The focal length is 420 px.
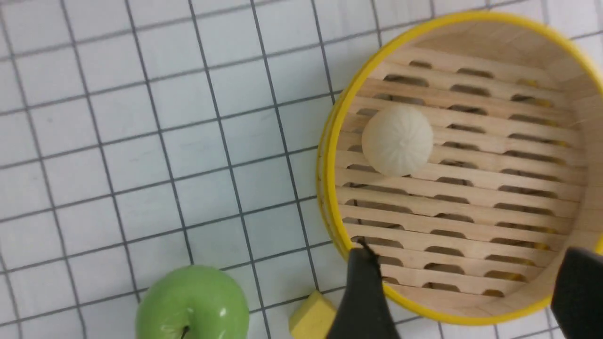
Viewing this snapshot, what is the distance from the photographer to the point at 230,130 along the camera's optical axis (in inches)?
13.75

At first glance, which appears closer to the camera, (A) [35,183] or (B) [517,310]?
(B) [517,310]

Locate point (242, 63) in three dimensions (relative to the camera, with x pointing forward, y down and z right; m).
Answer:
(0.346, -0.091, -0.050)

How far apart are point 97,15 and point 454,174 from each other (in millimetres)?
307

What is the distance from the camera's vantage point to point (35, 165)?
34.0 cm

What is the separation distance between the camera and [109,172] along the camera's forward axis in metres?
0.34

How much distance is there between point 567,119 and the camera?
1.118 ft

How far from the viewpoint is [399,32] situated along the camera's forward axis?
0.35 meters

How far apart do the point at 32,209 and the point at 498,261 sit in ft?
1.23

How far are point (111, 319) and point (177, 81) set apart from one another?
0.658ft

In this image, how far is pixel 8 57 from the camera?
1.090 feet

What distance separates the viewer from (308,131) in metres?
0.35

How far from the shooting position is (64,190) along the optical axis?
1.123ft

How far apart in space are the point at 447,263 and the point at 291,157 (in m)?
0.15

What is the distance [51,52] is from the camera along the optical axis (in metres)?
0.34

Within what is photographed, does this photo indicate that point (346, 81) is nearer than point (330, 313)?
No

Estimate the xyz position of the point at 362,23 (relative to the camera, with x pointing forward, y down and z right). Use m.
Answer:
(0.350, -0.124, 0.048)

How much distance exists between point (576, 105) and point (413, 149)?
0.461 ft

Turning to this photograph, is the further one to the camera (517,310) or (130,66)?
(130,66)

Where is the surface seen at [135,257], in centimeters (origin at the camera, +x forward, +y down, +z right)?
(34.8, 6.7, -13.7)

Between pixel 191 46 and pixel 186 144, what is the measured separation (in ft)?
0.26
